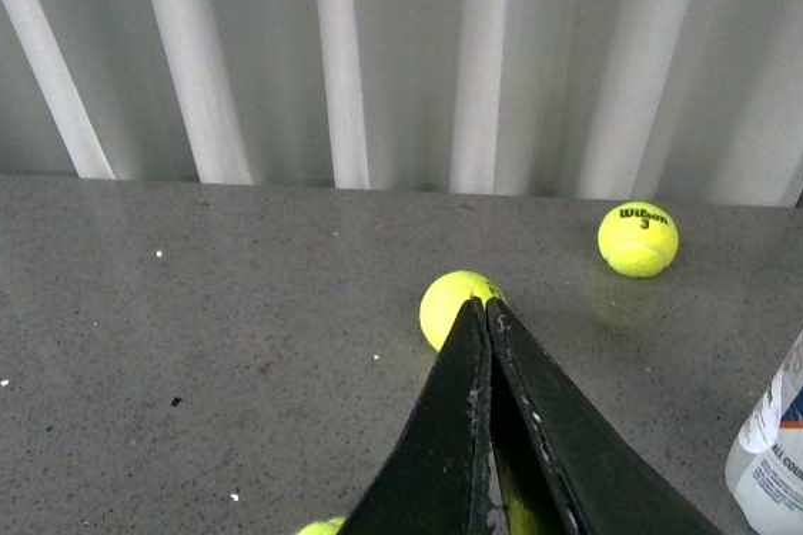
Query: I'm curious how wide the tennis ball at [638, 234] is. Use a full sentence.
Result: The width across the tennis ball at [638, 234] works out to 67 mm.
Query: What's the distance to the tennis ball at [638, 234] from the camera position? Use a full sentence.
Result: From the lens, the tennis ball at [638, 234] is about 494 mm away.
